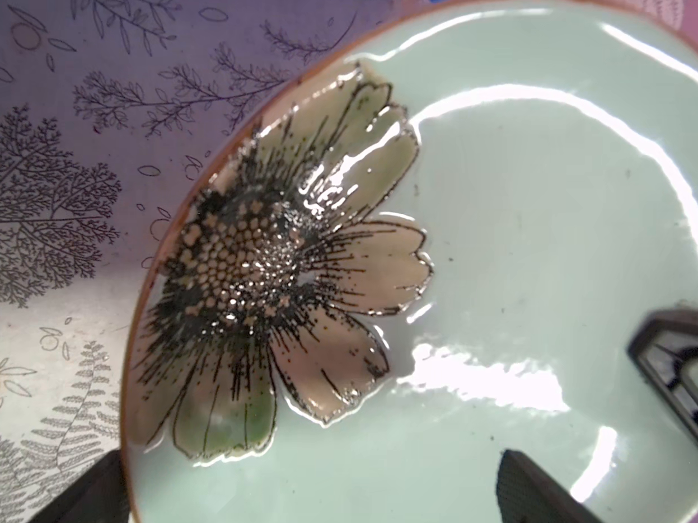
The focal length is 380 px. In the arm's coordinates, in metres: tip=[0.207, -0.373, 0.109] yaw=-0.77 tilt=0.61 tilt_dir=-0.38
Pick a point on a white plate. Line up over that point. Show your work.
White plate: at (585, 192)
Going straight down, the gripper lands at: (277, 428)
Offset right in the picture ≈ 0.082 m
Offset up in the picture ≈ 0.062 m
Picture right, in the arm's axes = (cos(yaw), sin(yaw)) = (cos(-0.77), sin(-0.77)) = (0.718, -0.696)
Picture up, in the arm's axes = (-sin(yaw), cos(yaw)) = (0.696, 0.718)
Move = offset right × picture right + offset up × picture up = 0.082 × (0.718, -0.696) + 0.062 × (0.696, 0.718) = (0.102, -0.013) m
Goal = tip + move = (0.207, -0.373) + (0.102, -0.013) = (0.309, -0.386) m
Length of the move = √(0.102² + (-0.013)²) = 0.103 m
Already lined up (within 0.02 m)? 0.103 ≥ 0.02, so no
